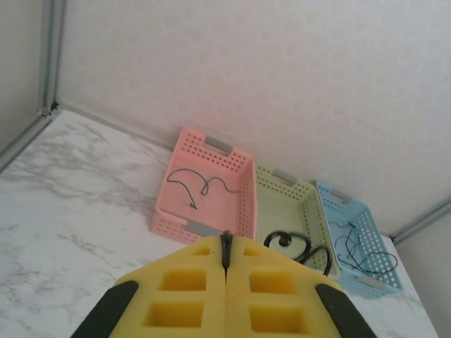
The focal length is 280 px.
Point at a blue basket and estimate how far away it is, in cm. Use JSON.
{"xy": [343, 210], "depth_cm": 88.4}
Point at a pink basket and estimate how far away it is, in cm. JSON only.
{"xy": [223, 210], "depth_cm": 67.9}
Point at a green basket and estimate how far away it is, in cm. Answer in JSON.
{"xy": [289, 203], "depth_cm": 82.2}
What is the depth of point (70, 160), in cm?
58.5
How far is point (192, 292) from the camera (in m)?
0.062
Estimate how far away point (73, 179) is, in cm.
55.8
